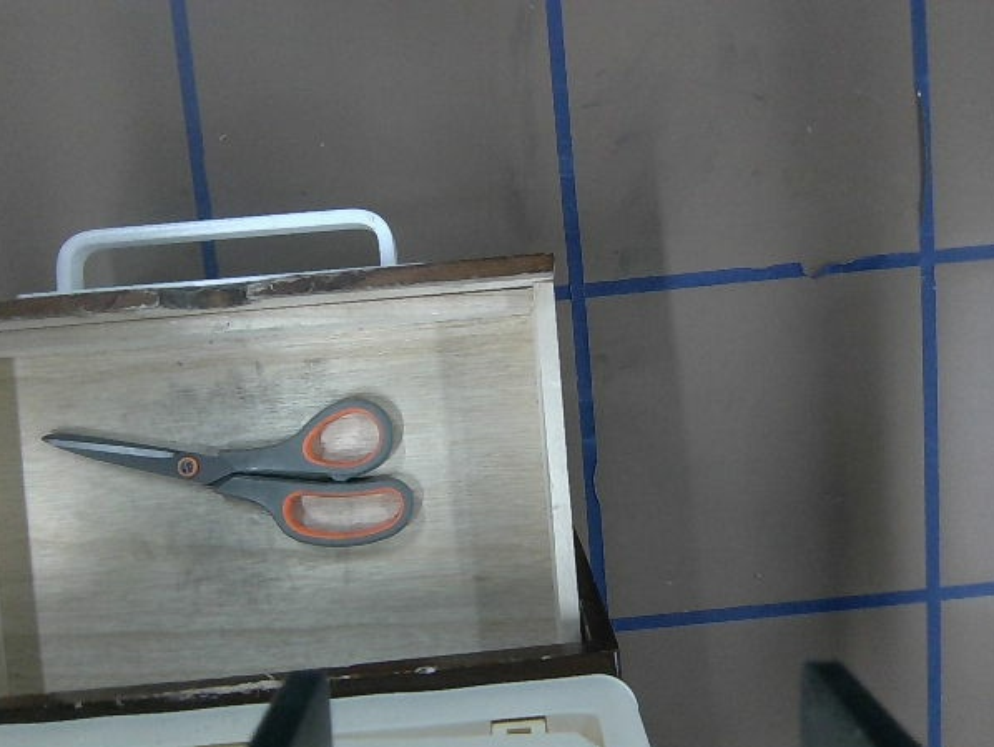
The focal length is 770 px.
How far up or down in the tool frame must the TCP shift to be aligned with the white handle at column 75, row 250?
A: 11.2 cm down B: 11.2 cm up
B: 11.2 cm up
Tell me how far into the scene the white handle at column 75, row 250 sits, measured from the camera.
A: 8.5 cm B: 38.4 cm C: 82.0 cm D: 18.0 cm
B: 38.4 cm
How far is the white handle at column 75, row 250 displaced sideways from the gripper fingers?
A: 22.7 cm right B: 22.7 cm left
B: 22.7 cm left
